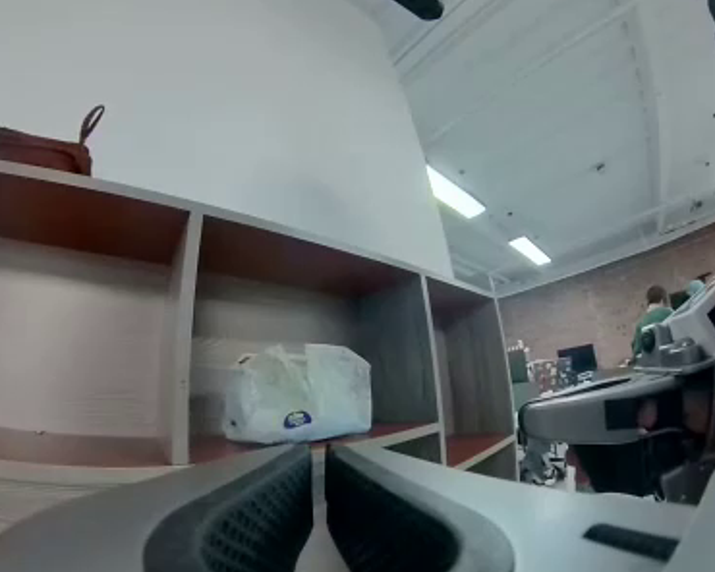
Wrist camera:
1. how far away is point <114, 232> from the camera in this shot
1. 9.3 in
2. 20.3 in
1. 9.3 in
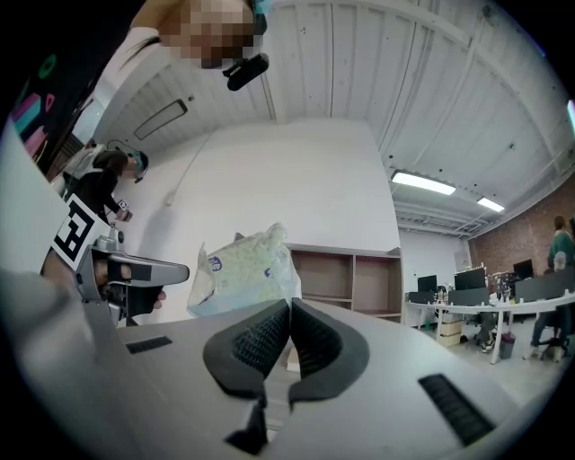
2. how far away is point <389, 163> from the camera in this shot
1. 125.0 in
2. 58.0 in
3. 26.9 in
2. 58.0 in
